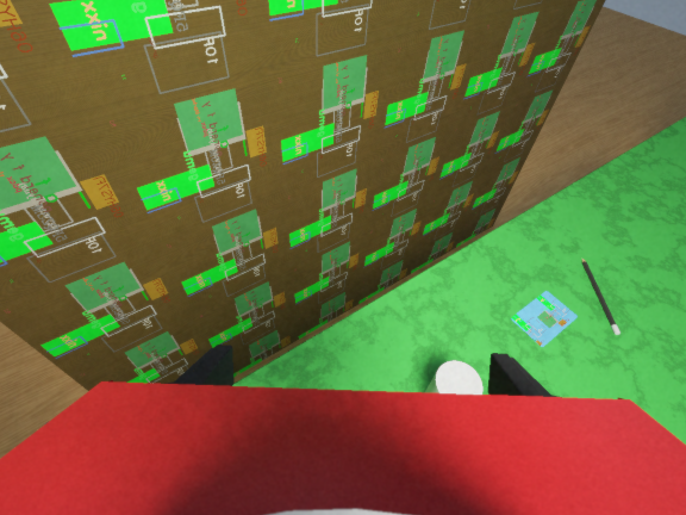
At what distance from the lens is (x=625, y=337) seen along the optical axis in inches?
20.83

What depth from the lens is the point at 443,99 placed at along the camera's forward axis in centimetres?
89.4

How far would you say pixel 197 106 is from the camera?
56.8 cm

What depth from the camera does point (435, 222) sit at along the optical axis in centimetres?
132.5

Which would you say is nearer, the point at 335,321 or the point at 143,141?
the point at 143,141

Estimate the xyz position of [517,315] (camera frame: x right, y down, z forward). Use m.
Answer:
(0.249, 0.082, 0.543)

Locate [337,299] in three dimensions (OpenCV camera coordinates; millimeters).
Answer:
(-18, 142, 1285)

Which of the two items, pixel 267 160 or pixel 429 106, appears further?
pixel 429 106

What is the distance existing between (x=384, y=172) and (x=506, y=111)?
0.46m

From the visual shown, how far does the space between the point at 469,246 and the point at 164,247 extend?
547mm

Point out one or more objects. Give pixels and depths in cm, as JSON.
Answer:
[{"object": "pencil", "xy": [600, 298], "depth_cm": 56.2}, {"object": "card", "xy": [543, 318], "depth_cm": 54.1}, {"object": "cylinder", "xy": [455, 379], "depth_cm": 40.9}]

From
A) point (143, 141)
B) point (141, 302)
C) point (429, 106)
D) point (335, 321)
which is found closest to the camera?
point (143, 141)

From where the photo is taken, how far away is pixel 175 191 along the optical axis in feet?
2.12

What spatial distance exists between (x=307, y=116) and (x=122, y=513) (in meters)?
0.71

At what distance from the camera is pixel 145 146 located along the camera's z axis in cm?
56.4

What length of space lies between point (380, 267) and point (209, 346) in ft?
1.97

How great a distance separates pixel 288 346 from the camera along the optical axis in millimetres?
1298

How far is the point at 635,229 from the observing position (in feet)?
2.19
